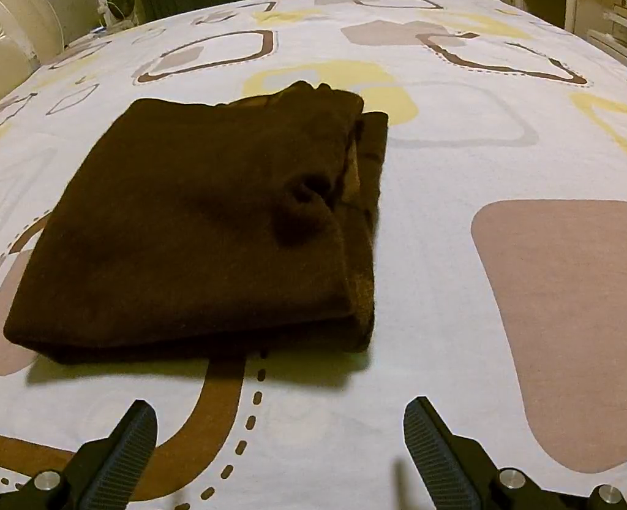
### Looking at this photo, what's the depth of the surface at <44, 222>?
10.9 inches.

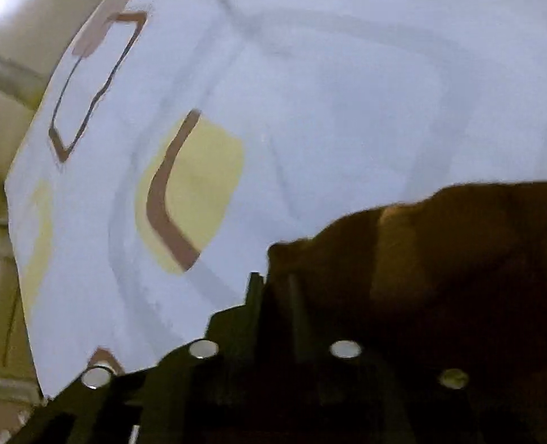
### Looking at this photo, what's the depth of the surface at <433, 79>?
4.9 inches.

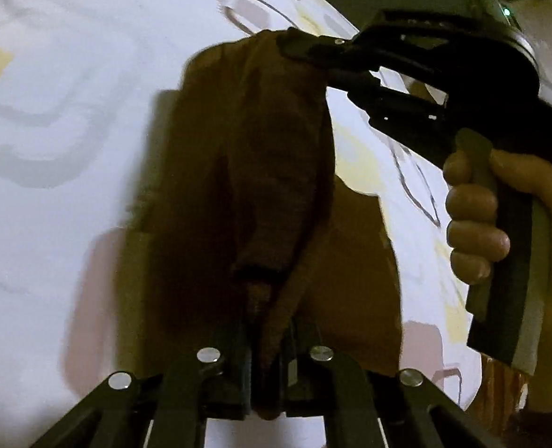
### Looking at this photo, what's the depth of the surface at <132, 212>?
7.4 inches.

